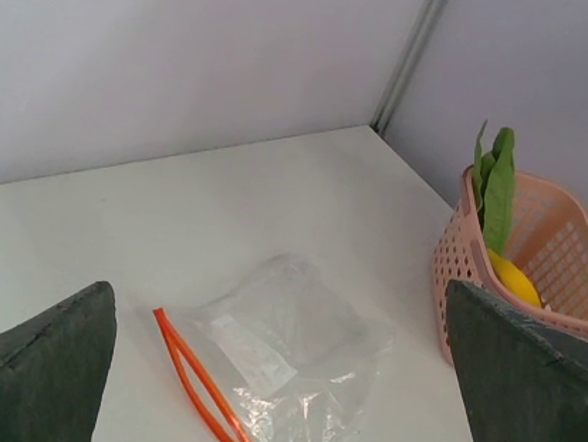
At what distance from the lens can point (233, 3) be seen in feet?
2.588

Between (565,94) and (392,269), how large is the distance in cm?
38.7

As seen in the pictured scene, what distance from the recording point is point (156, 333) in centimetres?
66.9

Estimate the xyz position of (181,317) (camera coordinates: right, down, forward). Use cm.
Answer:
(-14.3, 12.2, 69.5)

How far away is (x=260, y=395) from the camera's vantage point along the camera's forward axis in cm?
62.0

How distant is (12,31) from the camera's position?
0.646 metres

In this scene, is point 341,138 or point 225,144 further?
point 341,138

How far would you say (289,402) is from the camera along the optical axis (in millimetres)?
645

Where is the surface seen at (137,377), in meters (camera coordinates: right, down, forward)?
(-0.178, 0.177, 0.623)

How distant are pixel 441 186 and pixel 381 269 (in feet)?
1.080

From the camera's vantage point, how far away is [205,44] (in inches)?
31.92

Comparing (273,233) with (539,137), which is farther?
(539,137)

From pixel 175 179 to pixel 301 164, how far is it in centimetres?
24.0

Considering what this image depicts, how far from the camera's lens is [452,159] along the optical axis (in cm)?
107.1

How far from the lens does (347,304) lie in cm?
78.5

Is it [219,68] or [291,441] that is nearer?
[291,441]

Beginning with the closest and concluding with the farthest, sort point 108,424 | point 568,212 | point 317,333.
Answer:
1. point 108,424
2. point 317,333
3. point 568,212

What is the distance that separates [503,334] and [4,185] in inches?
31.57

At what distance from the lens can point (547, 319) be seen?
0.621m

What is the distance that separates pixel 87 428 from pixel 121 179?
75.6 centimetres

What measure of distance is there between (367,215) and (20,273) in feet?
1.769

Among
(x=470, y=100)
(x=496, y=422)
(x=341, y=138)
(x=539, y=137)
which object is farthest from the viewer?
(x=341, y=138)

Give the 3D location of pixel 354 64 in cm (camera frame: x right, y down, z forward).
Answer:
(11.1, -28.8, 102.1)
